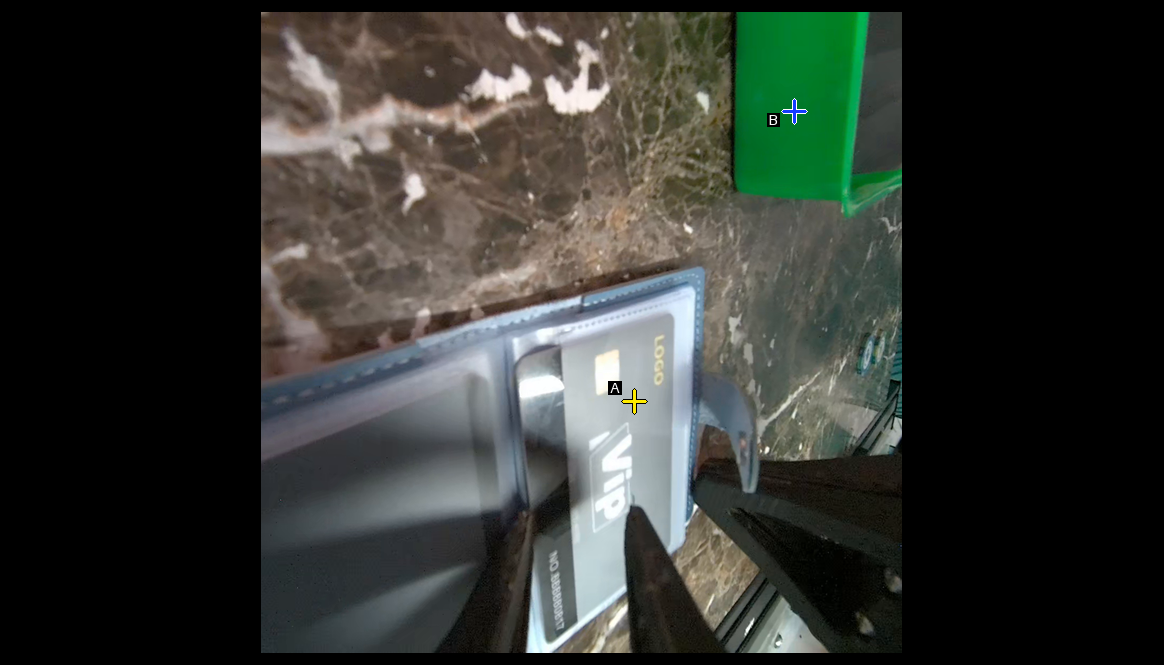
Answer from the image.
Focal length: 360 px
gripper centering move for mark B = right 2.9 inches, up 3.6 inches
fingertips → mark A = 1.5 inches
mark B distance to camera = 4.6 inches
